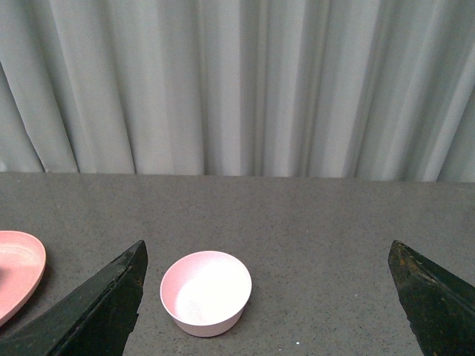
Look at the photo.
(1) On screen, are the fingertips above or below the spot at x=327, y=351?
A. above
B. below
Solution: A. above
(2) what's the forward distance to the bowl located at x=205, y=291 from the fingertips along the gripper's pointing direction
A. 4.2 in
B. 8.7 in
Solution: B. 8.7 in
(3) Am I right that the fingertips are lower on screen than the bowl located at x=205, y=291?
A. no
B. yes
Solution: A. no
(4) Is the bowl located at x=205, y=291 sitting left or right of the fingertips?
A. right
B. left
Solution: B. left
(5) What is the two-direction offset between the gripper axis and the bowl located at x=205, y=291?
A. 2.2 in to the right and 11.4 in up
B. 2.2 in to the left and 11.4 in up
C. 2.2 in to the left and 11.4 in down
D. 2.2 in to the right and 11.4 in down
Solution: C. 2.2 in to the left and 11.4 in down
